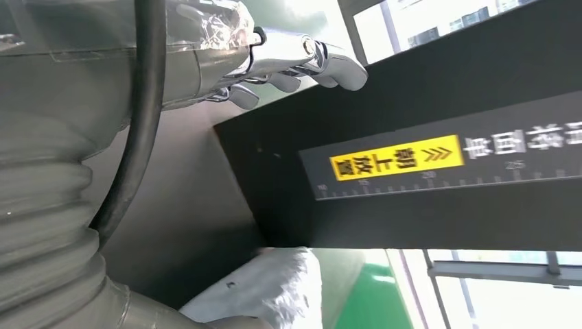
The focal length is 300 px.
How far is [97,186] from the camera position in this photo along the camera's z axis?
0.205 m
